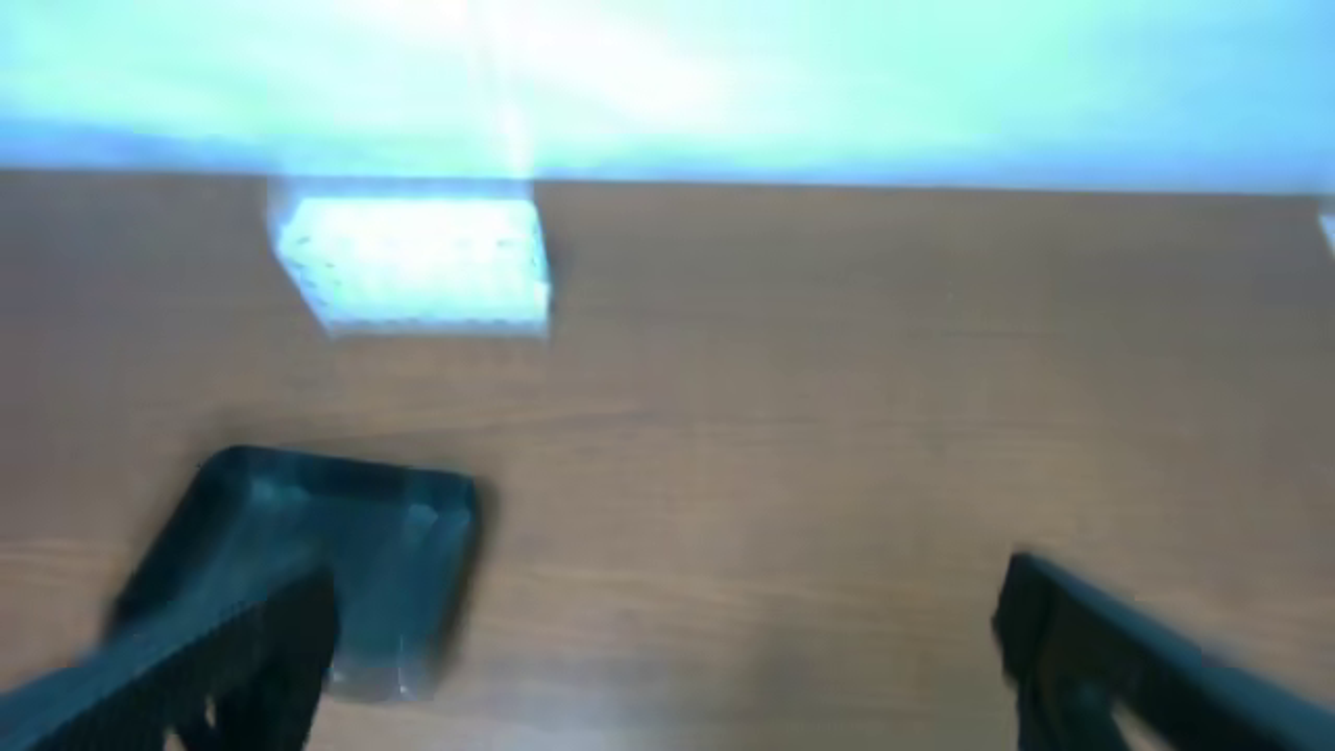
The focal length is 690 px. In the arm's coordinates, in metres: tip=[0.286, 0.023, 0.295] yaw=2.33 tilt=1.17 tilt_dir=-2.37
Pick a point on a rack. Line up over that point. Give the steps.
Rack: pixel (414, 263)
Where the gripper would land: below the image
Offset right in the image ~ -0.190 m
Offset up in the image ~ 0.325 m
Image right, in the arm's axes = (cos(yaw), sin(yaw)) = (cos(2.33), sin(2.33)) = (-0.688, 0.725)
Image up, in the arm's axes = (-sin(yaw), cos(yaw)) = (-0.725, -0.688)
Move = offset right * image right + offset up * image up = -0.190 * (-0.688, 0.725) + 0.325 * (-0.725, -0.688) = (-0.105, -0.361) m
Goal = tip + move = (0.286, 0.023) + (-0.105, -0.361) = (0.181, -0.338) m
Distance to move = sqrt((-0.105)**2 + (-0.361)**2) = 0.376 m
Already lined up (within 0.02 m)? 0.376 >= 0.02, so no
